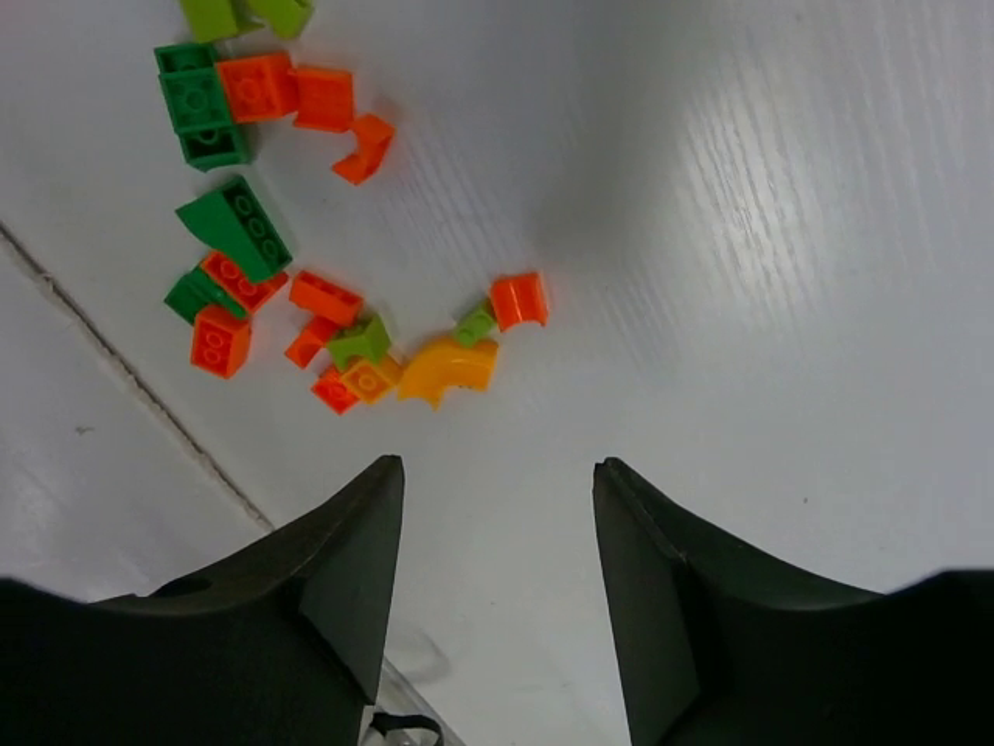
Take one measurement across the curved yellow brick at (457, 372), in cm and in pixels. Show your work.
Real size ≈ 2.9 cm
Opposite edges: (412, 360), (489, 381)
Apparent size = √((489 - 412)² + (381 - 360)²) = 80 px
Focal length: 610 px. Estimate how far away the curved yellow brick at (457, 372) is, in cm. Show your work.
Distance = focal length × real size / apparent size = 610 × 2.9 / 80 = 22.1 cm
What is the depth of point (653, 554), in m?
0.09
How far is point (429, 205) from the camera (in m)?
0.20
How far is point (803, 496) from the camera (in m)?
0.23
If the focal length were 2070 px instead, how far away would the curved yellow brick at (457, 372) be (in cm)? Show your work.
Distance = focal length × real size / apparent size = 2070 × 2.9 / 80 = 75.0 cm
